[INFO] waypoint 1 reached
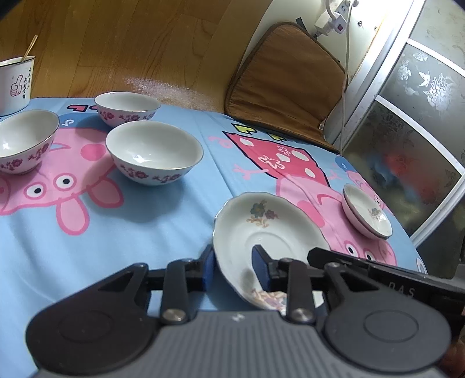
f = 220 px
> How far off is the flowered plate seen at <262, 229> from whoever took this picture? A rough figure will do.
19 cm
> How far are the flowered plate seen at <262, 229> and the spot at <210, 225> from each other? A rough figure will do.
5 cm
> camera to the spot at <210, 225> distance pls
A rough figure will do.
19 cm
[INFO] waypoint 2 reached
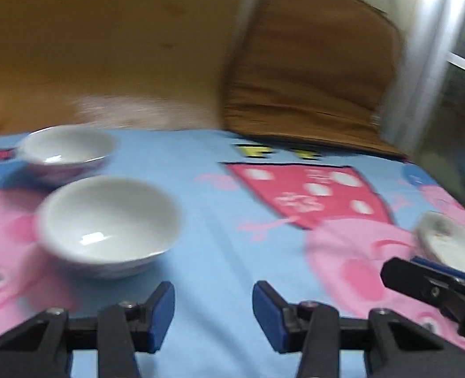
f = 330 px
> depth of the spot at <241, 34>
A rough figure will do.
48 cm
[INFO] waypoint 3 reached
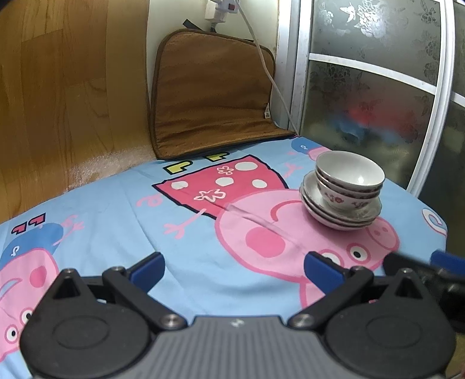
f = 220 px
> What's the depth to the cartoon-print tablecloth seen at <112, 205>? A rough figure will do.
30 cm
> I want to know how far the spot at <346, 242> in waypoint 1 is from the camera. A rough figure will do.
27 cm
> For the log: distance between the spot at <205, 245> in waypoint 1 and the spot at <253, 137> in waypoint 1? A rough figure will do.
29 cm
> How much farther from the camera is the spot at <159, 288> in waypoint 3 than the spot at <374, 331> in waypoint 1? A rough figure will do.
14 cm
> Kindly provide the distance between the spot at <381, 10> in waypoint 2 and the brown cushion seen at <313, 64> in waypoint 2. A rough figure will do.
22 cm
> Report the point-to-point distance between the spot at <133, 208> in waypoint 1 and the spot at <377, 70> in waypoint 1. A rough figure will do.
83 cm
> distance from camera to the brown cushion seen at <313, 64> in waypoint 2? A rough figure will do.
53 cm
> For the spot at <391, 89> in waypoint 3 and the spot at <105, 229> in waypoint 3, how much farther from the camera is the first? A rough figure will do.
17 cm
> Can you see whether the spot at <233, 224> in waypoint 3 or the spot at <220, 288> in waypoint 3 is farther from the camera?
the spot at <233, 224> in waypoint 3
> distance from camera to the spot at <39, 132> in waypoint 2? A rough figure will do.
28 cm
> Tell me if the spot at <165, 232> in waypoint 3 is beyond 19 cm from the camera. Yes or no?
yes
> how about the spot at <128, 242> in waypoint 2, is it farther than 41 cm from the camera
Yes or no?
no
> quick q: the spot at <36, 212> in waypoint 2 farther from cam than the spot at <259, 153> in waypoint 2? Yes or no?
no
